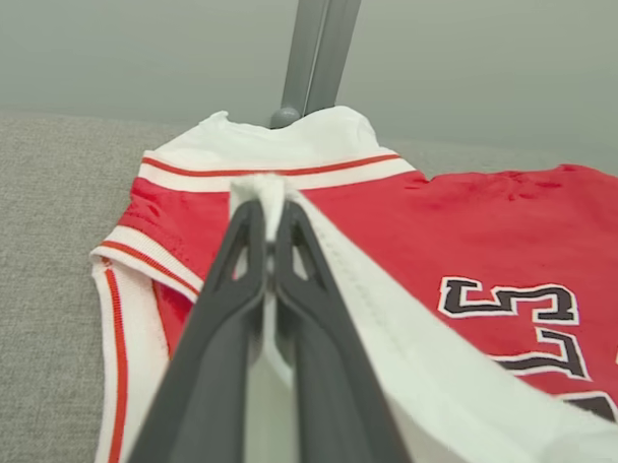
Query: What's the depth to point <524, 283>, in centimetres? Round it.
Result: The z-distance from the camera to point <524, 283> is 25 cm.
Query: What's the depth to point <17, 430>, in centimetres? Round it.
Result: The z-distance from the camera to point <17, 430> is 15 cm.
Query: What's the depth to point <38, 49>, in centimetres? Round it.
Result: The z-distance from the camera to point <38, 49> is 55 cm.
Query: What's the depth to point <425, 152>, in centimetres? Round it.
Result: The z-distance from the camera to point <425, 152> is 37 cm.
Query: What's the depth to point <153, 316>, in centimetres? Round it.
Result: The z-distance from the camera to point <153, 316> is 19 cm.
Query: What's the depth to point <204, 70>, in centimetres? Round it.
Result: The z-distance from the camera to point <204, 70> is 60 cm.
